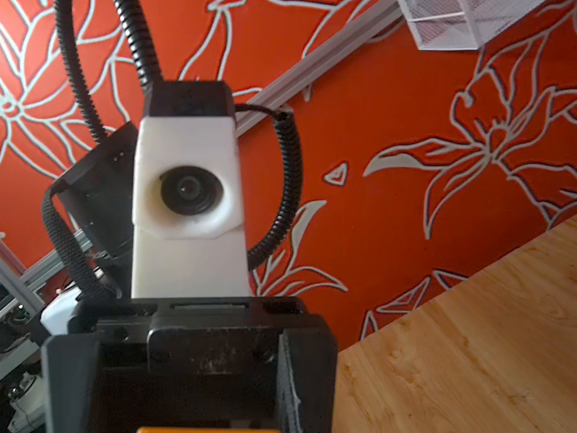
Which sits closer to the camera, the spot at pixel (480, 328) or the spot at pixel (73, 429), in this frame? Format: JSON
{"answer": "spot at pixel (73, 429)"}
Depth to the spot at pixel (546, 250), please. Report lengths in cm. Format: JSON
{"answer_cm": 75.2}
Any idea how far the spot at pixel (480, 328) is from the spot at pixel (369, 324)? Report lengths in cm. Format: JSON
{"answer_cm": 20.8}
